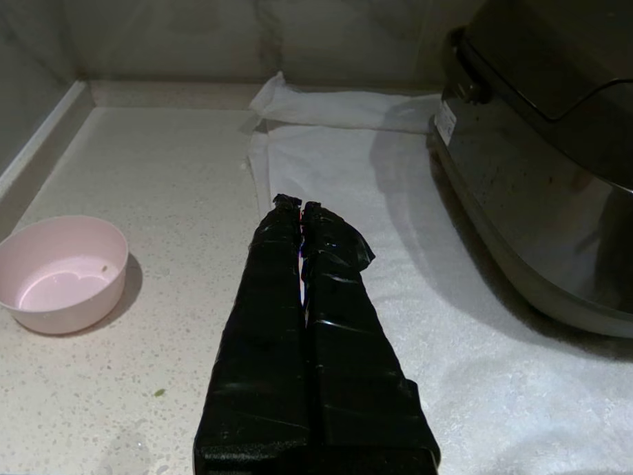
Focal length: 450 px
<question>will need to grip the small pale pink bowl near (55, 266), how wide is it
(Unit: mm)</question>
<answer>115 millimeters</answer>
<question>What is the depth value of the white cloth near (557, 402)? (Unit: mm)</question>
<answer>333 millimeters</answer>
<question>Guess how far the small pale pink bowl near (55, 266) is from the lens. (Unit: mm)</question>
<answer>422 millimeters</answer>
